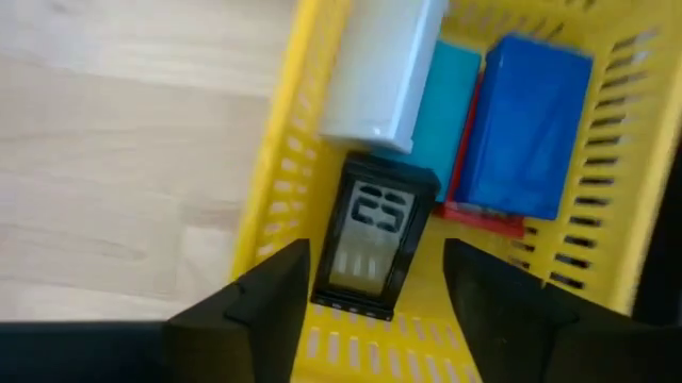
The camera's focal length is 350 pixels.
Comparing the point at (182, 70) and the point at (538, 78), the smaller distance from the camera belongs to the point at (538, 78).
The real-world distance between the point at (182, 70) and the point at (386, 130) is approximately 0.10 meters.
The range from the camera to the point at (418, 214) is 0.12 meters.
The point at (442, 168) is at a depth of 0.13 meters.
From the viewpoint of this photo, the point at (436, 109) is 0.13 meters away.
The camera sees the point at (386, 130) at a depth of 0.11 meters.
